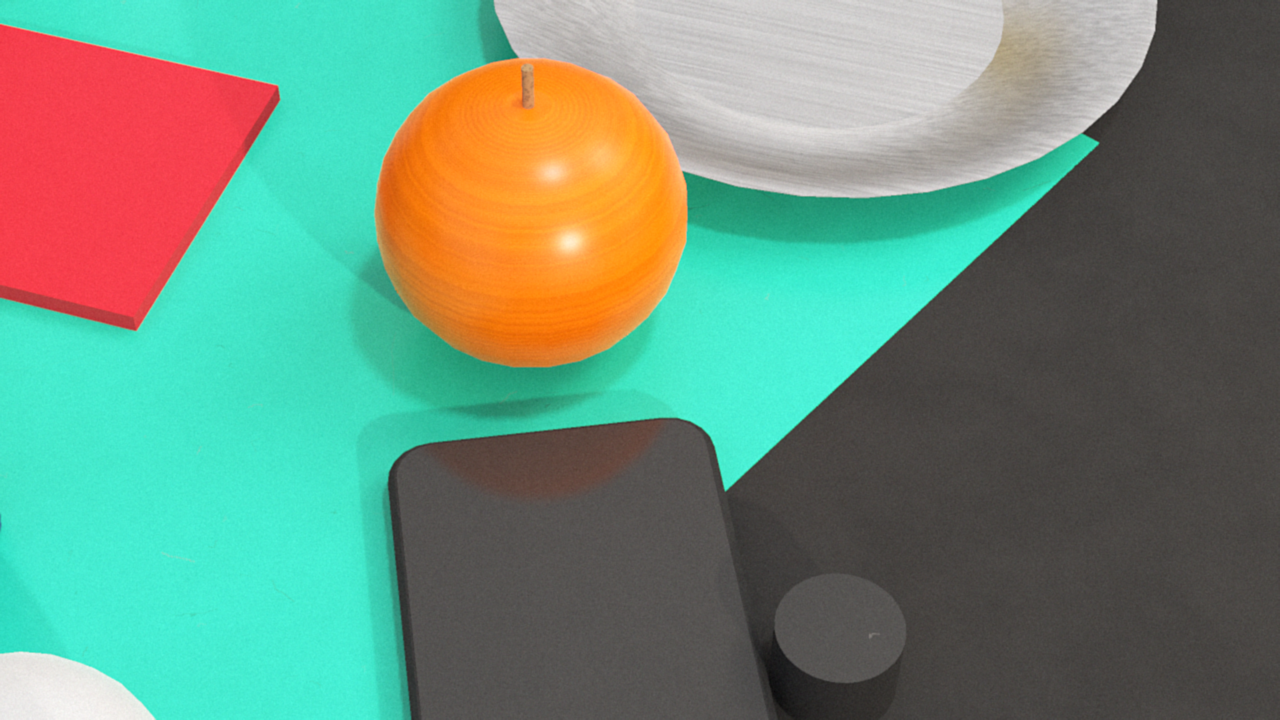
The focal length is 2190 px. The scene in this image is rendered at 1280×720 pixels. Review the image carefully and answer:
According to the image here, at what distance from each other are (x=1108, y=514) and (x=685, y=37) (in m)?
0.171

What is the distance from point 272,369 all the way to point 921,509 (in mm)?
145

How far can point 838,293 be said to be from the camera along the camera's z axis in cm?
50.2

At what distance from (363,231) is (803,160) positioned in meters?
0.104

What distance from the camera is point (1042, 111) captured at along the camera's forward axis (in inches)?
20.64

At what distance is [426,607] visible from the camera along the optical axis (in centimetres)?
43.3

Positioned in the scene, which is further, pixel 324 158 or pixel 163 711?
pixel 324 158

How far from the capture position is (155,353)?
48.7 centimetres

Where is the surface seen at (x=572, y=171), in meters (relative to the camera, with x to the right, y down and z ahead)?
(-0.014, -0.038, 0.444)

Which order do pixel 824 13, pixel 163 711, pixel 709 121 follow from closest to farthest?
1. pixel 163 711
2. pixel 709 121
3. pixel 824 13

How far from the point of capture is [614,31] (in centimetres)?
55.0

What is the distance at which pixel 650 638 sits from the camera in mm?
428

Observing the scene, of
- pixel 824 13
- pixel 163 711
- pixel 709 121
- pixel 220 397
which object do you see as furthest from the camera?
pixel 824 13

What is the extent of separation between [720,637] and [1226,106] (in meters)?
0.212

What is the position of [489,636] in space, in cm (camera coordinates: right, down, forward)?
(-2.9, 5.4, 42.8)

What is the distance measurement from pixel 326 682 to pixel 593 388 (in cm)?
9.2

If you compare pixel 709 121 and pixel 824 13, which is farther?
pixel 824 13

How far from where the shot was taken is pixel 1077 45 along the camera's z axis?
1.780 feet

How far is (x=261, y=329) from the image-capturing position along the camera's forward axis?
1.614ft

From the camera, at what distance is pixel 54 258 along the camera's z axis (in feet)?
1.637

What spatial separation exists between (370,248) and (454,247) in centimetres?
6.9

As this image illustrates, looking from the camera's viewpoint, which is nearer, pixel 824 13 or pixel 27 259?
pixel 27 259

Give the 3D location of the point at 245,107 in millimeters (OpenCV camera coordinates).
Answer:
(-96, -61, 534)
